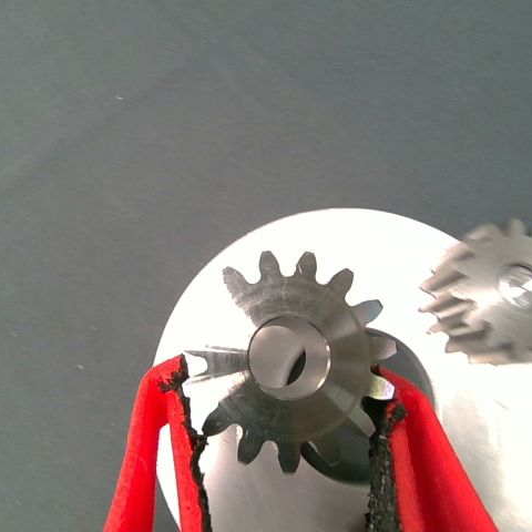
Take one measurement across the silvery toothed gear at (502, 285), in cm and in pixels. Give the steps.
Actual size ≈ 3.8 cm
Edge pixels: (502, 228), (502, 360)
Apparent size = 360 - 228 = 132 px
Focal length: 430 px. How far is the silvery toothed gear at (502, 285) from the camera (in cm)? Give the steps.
Distance from the camera = focal length * actual size / apparent size = 430 * 3.8 / 132 = 12.4 cm
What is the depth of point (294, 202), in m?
0.163
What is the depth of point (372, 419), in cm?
8.2
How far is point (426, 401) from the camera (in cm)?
7.9
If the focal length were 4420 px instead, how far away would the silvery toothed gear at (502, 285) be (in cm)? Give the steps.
Distance from the camera = focal length * actual size / apparent size = 4420 * 3.8 / 132 = 127.2 cm
